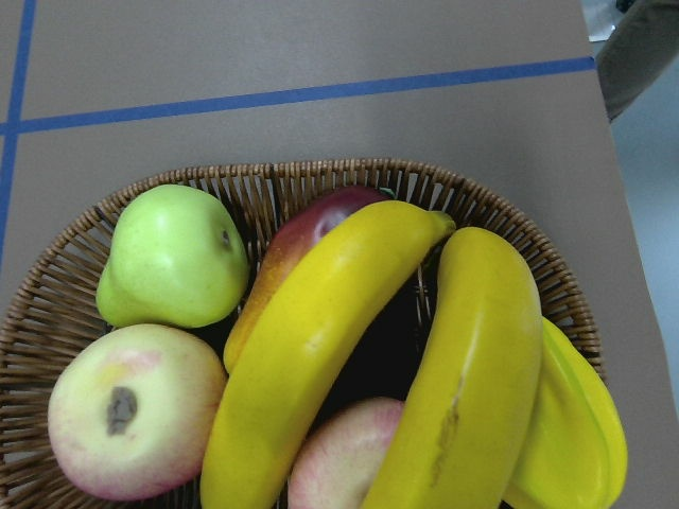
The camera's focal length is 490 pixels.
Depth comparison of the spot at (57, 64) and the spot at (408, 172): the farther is the spot at (57, 64).
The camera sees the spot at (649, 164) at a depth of 118.0 centimeters.
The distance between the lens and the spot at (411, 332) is 28.0 centimeters.
